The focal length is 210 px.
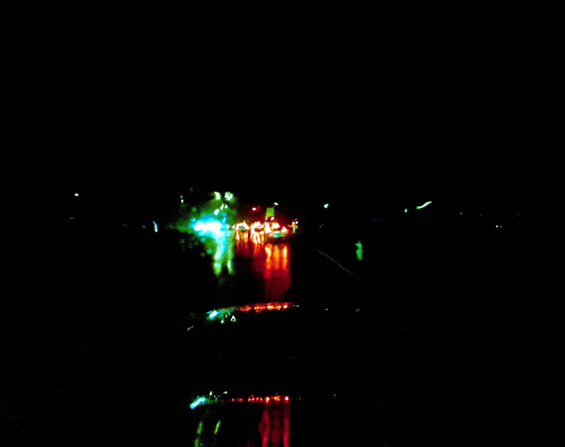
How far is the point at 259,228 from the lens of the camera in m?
41.7

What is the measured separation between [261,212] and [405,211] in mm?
59439

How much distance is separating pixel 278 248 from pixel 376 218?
295 inches

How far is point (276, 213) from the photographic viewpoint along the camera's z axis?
68.1 metres

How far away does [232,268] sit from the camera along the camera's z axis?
7041 mm

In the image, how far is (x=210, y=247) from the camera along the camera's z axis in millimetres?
13385

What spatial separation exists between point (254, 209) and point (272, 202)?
606cm

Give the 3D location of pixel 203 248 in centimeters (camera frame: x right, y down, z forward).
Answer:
(-496, 157, 1270)

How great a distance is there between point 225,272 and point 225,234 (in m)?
57.0

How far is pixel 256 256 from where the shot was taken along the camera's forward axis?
9670 mm

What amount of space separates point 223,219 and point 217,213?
252 centimetres

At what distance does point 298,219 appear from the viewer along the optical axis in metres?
70.1

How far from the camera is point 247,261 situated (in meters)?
8.47

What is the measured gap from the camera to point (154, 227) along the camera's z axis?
59794 mm

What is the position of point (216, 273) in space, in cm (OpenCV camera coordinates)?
(-213, 154, 646)

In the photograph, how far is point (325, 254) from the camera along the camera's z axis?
9.81 meters

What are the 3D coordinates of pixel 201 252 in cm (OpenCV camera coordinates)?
(-454, 159, 1134)
